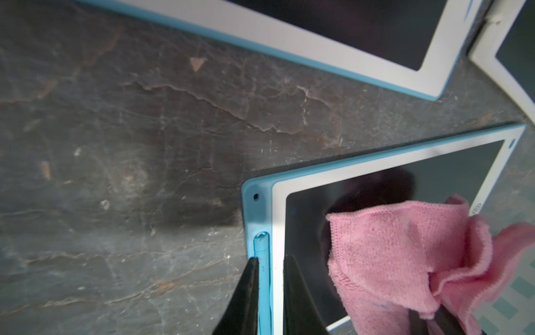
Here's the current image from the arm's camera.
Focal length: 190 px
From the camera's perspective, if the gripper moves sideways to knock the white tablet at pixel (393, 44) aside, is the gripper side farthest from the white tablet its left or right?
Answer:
left
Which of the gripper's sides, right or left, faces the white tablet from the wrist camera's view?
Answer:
right
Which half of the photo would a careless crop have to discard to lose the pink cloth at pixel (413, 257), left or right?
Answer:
right
